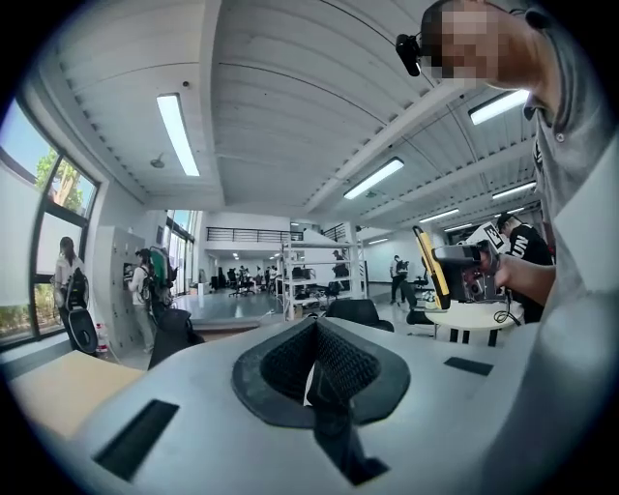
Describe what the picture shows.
A fisheye view of a large, bright indoor workspace shows a person at the right holding a black and yellow device, a pale surface with a dark textured piece in the foreground, and several other people in the background.
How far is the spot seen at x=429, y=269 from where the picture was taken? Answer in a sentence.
The camera is 0.23 meters from the spot seen at x=429, y=269.
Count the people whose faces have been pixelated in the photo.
There is one person with a pixelated face.
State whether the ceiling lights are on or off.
They are on.
